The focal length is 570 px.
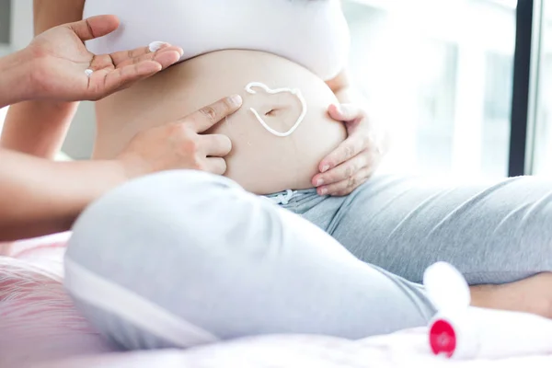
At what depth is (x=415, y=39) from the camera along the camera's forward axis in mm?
4777

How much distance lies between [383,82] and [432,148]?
7.79ft

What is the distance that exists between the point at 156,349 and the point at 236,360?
0.08 metres

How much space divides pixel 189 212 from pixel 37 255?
0.68 meters

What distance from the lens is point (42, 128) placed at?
1.11 meters

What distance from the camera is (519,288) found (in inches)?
25.7

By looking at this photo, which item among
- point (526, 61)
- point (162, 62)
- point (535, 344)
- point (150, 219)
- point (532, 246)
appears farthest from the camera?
point (526, 61)

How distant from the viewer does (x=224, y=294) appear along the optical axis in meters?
0.45

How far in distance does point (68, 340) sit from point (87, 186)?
20cm

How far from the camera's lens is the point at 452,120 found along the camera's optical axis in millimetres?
6051

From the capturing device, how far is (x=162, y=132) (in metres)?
0.78

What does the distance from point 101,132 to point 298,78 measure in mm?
336

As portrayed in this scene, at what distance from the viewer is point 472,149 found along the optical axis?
5664mm

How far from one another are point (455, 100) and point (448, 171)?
0.81 metres

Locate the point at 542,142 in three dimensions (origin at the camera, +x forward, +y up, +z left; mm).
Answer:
(2146, 158, -1008)

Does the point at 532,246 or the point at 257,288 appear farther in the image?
the point at 532,246

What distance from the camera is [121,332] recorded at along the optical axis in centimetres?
46

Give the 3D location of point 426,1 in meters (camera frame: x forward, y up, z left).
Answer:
(4.78, 1.54, -1.27)

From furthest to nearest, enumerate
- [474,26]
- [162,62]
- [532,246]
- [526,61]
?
[474,26]
[526,61]
[162,62]
[532,246]

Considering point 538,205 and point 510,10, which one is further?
point 510,10

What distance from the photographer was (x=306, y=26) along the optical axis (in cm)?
93

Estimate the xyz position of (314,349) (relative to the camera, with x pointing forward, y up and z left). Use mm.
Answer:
(455, -132, -31)
